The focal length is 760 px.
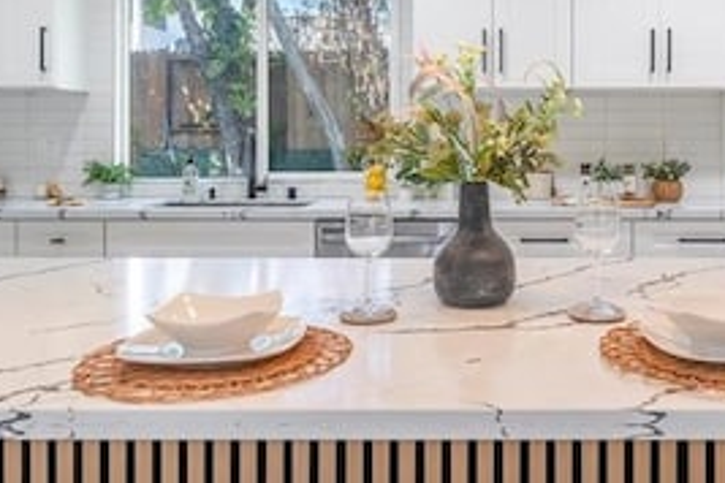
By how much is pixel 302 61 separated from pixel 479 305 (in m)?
2.85

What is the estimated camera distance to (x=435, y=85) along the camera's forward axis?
1.47 metres

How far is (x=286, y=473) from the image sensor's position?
4.05 ft

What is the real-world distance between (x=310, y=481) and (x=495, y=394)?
33cm

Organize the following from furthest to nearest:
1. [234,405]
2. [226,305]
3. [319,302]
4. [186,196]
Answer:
[186,196] → [319,302] → [226,305] → [234,405]

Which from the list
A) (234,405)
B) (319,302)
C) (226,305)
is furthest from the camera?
(319,302)

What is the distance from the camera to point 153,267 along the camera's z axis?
209cm

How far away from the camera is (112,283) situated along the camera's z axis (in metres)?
1.89

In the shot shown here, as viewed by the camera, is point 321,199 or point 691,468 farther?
point 321,199

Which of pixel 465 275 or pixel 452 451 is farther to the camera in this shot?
pixel 465 275

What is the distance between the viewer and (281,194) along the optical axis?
412 centimetres

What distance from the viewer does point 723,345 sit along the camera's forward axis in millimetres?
1193

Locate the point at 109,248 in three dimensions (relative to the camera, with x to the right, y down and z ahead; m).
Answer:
(-1.14, 0.01, 3.61)

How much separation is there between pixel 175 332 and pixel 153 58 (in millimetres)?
3321

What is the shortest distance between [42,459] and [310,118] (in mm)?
3077

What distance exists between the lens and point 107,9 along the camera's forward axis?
13.3ft

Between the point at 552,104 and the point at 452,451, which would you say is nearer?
the point at 452,451

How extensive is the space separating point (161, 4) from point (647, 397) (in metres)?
3.73

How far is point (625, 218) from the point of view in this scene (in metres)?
3.36

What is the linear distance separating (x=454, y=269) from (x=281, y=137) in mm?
2772

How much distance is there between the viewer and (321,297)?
1.72 m

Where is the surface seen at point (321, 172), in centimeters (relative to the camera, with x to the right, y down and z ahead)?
(-21, -40, 416)

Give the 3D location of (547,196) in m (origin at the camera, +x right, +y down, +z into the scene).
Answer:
(0.93, -0.24, 3.74)
